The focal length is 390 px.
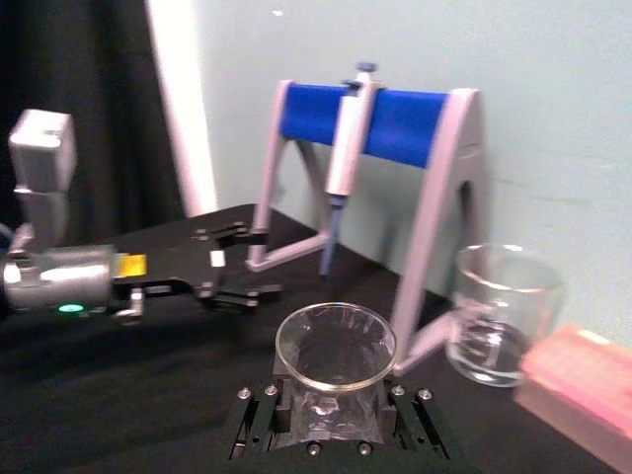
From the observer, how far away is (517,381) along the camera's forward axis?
1.221 ft

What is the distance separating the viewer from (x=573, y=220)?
369 millimetres

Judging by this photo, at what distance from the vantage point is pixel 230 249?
66.6cm

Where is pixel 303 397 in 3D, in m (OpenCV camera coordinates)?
(-0.004, 0.057, 0.139)

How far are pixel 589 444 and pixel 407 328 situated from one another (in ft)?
0.56

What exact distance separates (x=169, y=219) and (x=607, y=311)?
98.7 cm

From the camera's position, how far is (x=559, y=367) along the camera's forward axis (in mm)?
334

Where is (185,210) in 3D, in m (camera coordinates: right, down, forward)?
(-0.363, -0.075, 1.099)

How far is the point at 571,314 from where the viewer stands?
0.39 m

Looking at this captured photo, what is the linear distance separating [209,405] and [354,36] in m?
0.49

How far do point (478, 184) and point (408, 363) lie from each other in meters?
0.19

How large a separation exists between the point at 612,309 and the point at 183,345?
0.44 metres

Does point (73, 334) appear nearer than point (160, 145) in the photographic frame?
Yes

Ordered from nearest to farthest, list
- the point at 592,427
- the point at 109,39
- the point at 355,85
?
1. the point at 592,427
2. the point at 355,85
3. the point at 109,39

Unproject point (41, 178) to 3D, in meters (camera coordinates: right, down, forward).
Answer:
(-0.179, -0.039, 0.254)

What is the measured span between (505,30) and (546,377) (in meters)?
0.32

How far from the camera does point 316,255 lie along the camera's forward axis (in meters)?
0.65

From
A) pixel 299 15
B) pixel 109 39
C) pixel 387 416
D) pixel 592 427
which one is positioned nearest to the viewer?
pixel 387 416

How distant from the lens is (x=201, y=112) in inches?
40.33

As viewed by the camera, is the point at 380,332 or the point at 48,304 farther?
the point at 48,304

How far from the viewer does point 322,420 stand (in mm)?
139

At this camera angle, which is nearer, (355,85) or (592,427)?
(592,427)

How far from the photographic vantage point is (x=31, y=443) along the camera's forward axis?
13.11 inches
